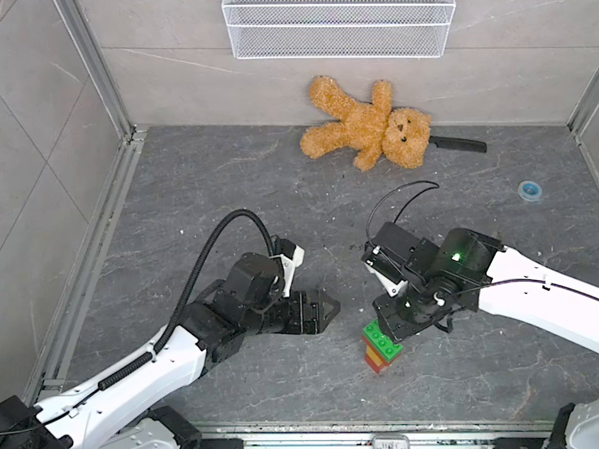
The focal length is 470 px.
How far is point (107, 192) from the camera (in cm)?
116.8
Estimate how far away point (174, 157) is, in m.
1.17
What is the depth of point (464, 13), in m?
1.02
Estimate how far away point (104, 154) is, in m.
1.18
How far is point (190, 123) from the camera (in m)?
1.26
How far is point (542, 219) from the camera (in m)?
1.06
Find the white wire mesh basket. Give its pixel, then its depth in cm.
(421, 17), 90.7 cm
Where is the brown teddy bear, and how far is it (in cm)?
(376, 132), 113.6 cm
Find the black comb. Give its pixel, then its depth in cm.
(478, 146), 119.9 cm
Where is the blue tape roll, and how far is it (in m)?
(529, 190), 1.101 m
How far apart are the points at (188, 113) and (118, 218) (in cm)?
33.3
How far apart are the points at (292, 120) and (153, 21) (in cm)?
40.8
